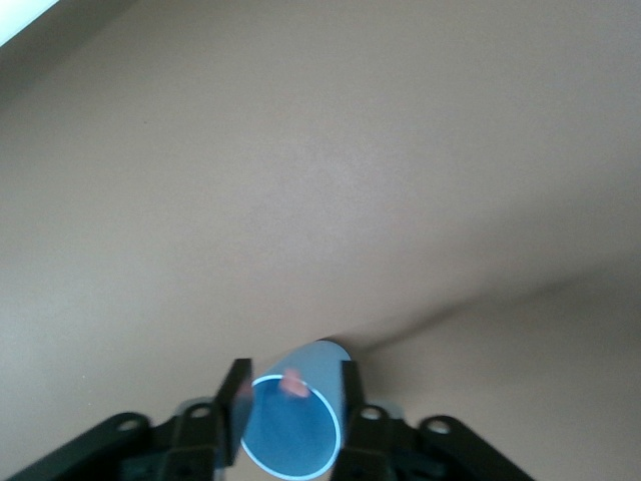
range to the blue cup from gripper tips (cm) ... 18.3
